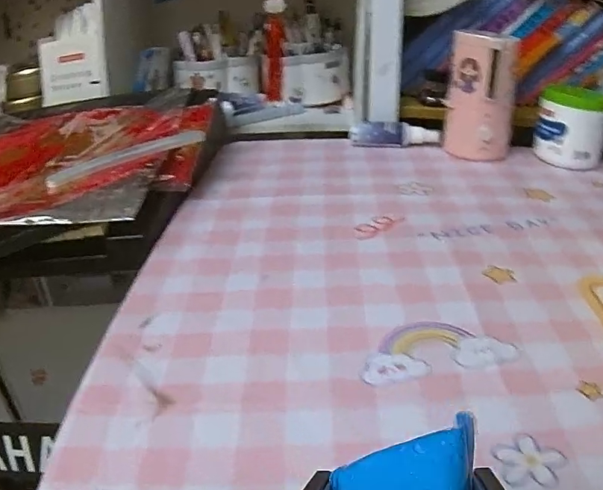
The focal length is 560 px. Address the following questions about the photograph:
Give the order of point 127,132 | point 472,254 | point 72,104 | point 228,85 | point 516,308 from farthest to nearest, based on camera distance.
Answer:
point 228,85, point 72,104, point 127,132, point 472,254, point 516,308

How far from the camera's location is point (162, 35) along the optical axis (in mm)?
978

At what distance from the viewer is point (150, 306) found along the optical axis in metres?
0.412

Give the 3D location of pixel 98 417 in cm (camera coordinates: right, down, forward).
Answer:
(-12.5, 9.7, 30.8)

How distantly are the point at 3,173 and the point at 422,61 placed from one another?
0.581 meters

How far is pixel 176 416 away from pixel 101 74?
665mm

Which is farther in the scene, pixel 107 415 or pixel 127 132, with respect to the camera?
pixel 127 132

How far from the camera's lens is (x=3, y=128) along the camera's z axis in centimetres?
67.3

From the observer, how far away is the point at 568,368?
32.2 cm

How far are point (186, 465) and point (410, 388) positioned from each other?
13.7 centimetres

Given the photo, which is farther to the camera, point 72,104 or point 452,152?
point 72,104

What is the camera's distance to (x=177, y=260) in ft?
1.546

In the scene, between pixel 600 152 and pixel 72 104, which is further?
pixel 72 104

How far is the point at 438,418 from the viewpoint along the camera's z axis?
0.292 m

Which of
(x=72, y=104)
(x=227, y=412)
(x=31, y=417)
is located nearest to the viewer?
(x=227, y=412)

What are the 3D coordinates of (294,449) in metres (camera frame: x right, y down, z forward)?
(-0.006, 0.106, 0.279)

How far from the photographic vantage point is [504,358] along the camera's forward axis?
1.095 ft

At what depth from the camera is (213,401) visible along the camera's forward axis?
1.035 feet

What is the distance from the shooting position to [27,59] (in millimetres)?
1011

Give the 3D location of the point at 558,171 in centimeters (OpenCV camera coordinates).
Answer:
(32.0, -10.3, 65.3)

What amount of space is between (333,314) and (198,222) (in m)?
0.205

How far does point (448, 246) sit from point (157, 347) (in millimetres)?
258

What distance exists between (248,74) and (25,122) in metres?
0.374
